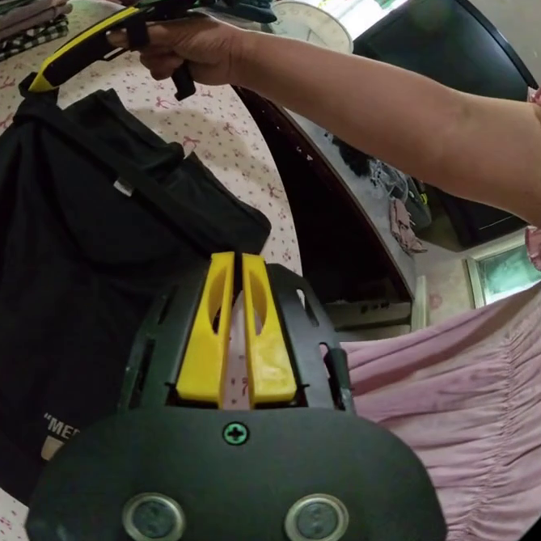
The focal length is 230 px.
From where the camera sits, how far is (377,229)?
23.14 inches

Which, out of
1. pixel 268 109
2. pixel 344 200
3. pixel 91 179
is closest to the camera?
pixel 91 179

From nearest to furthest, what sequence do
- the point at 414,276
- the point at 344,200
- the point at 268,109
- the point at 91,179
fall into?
the point at 91,179
the point at 268,109
the point at 344,200
the point at 414,276

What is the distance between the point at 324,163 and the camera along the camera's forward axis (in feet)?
1.667

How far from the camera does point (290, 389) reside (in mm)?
65

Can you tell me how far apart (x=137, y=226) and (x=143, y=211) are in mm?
20

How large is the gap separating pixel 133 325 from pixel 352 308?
89.1 centimetres

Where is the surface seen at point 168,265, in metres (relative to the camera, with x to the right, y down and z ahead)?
(-0.108, -0.005, 0.227)

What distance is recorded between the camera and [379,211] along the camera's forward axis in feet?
2.082

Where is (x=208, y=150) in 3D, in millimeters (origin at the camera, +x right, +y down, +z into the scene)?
(-94, -190, 319)

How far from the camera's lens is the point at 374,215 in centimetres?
60.2

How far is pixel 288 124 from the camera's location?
467 mm

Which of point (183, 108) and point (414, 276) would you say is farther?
point (414, 276)

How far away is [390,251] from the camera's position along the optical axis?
618 millimetres

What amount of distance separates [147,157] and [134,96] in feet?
0.482

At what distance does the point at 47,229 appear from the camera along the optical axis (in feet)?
0.487

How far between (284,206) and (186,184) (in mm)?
188

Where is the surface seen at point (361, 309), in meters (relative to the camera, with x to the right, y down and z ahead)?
(0.375, 0.160, 0.904)

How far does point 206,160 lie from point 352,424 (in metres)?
0.354

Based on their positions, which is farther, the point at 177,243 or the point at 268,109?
the point at 268,109

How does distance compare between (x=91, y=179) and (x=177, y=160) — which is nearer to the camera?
(x=91, y=179)

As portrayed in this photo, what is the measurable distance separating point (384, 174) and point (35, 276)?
0.878 metres

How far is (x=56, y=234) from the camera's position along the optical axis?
155mm
